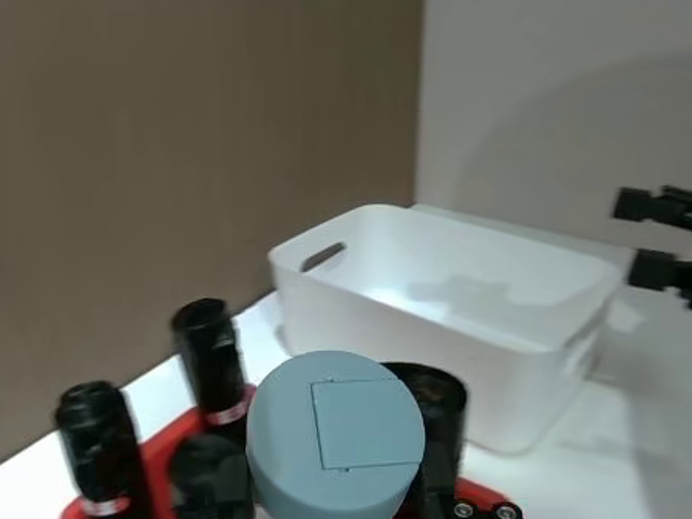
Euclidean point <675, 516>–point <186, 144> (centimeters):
53.0
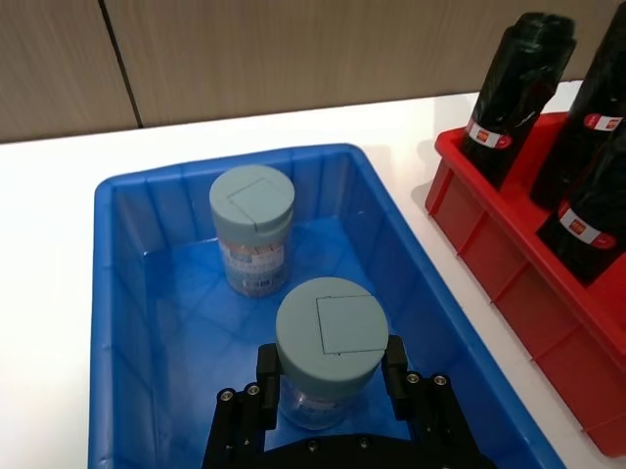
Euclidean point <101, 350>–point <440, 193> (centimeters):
26.0
